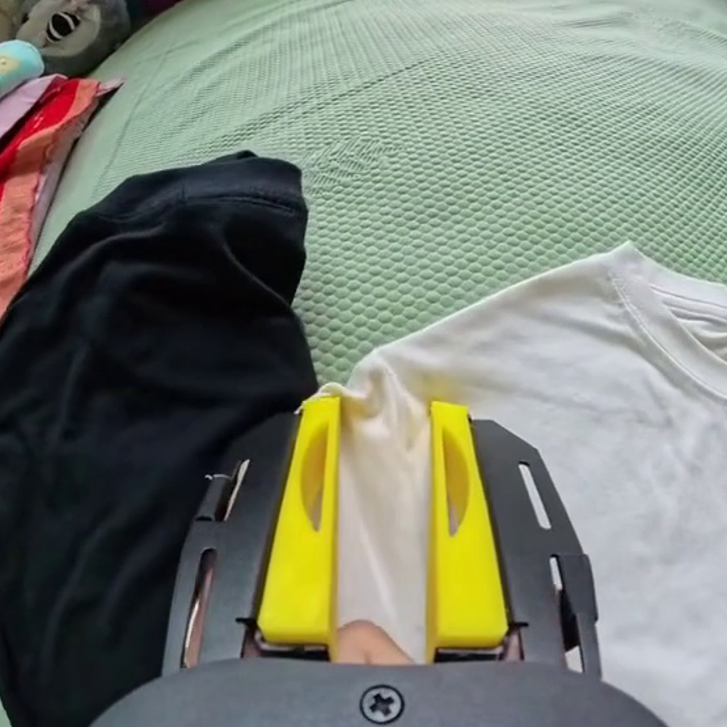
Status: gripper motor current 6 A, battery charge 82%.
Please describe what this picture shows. A gripper with yellow fingertips is positioned over a white garment, beside a black garment, on a green textured bed cover.
please estimate depth for pixel [637, 473]
Give it in centimetres. 14.8
what is distance of the black garment located at [134, 377] to the camera
Give it in centimetres. 15.1
What is the distance between the camera and the white t-shirt located at [700, 469] (centimetres)? 13.7
Of pixel [114, 164] and pixel [91, 393], which sits deeper in the scene? pixel [114, 164]
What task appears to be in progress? Handling or folding clothes
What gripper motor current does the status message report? 6 A
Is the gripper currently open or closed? The gripper is open.
